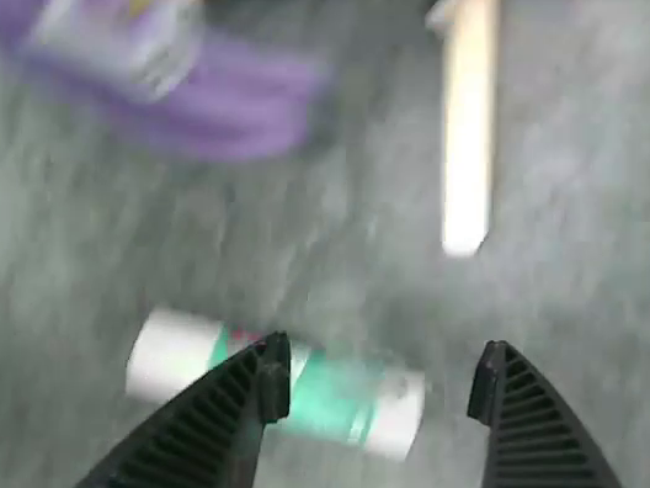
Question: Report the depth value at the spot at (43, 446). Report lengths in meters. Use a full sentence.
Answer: The spot at (43, 446) lies at roughly 0.173 meters from the camera.

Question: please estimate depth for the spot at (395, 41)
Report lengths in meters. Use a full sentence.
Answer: Along the camera's viewing axis, the spot at (395, 41) is 0.171 meters out.

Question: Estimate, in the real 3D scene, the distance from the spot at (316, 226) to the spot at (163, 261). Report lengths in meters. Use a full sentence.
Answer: The spot at (316, 226) and the spot at (163, 261) are 0.049 meters apart.

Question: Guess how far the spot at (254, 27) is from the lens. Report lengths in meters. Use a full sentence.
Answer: The depth of the spot at (254, 27) is 0.172 meters.

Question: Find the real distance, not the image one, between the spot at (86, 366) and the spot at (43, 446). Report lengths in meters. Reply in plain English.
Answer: Straight-line distance, the spot at (86, 366) to the spot at (43, 446): 0.029 meters.

